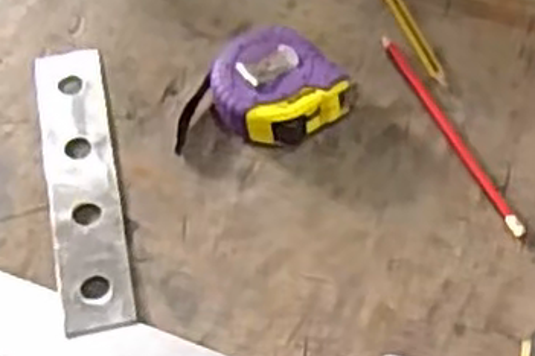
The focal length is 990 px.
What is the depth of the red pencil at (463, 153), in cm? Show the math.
Edge pixels: (383, 39), (526, 242)
Actual size parallel to the image plane: about 15.2 cm
Apparent size = sqrt((526 - 383)^2 + (242 - 39)^2) = 248 px
Distance = focal length * actual size / apparent size = 990 * 15.2 / 248 = 60.7 cm
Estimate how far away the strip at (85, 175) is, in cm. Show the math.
Edge pixels: (67, 52), (101, 332)
Actual size parallel to the image plane: about 16.8 cm
Apparent size = sqrt((101 - 67)^2 + (332 - 52)^2) = 282 px
Distance = focal length * actual size / apparent size = 990 * 16.8 / 282 = 59.0 cm
